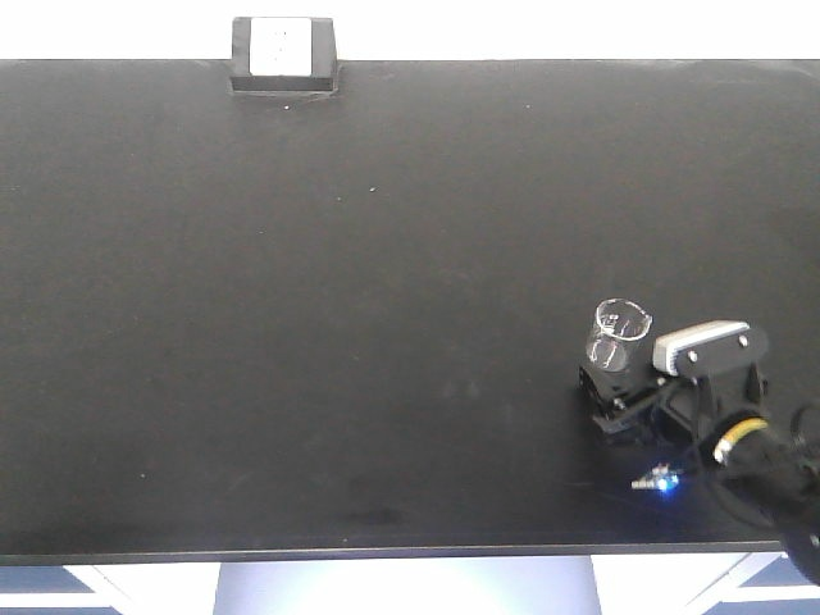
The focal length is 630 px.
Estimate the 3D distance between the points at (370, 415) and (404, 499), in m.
0.084
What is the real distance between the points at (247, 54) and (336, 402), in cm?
58.6
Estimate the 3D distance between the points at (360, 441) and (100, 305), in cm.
32.5
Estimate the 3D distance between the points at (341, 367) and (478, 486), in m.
0.176
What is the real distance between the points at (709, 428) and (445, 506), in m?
0.216
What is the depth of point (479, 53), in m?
0.988
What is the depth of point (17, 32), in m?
0.945
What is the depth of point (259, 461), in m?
0.554
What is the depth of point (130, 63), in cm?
98.7
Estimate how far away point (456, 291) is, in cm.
67.8
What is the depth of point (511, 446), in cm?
56.2
